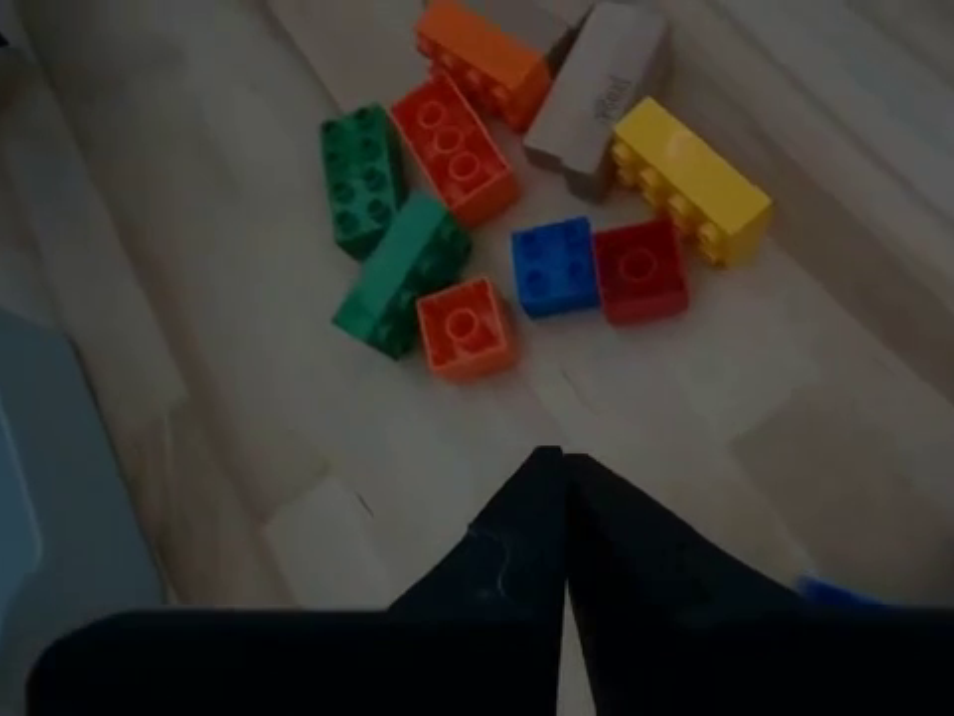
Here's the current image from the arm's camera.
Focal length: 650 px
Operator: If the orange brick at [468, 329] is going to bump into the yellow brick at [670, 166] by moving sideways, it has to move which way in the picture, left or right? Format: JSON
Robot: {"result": "right"}
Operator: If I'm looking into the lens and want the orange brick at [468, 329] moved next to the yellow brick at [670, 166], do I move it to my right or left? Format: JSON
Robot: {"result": "left"}
